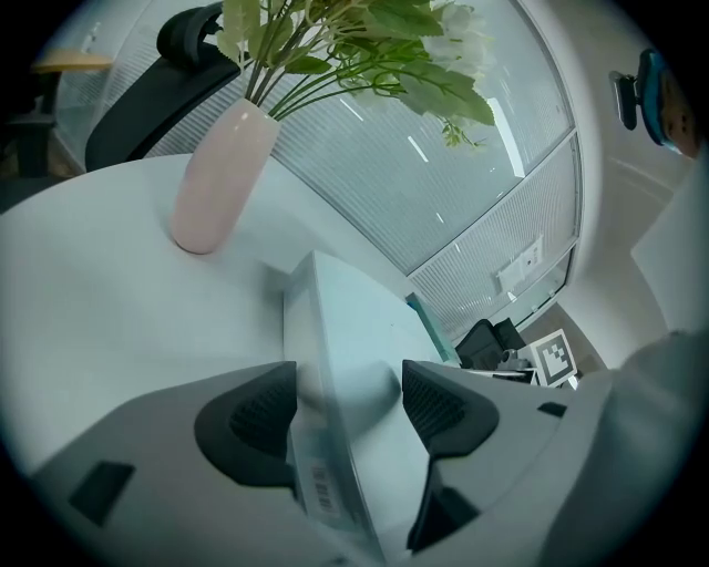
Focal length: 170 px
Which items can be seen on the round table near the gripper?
A pink vase with flowers and a white box

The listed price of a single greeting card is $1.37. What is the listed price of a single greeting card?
$1.37

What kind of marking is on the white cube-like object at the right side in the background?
A black-and-white square marker pattern

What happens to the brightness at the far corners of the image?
They fade to black

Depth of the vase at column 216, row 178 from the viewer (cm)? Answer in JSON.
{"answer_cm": 9.0}

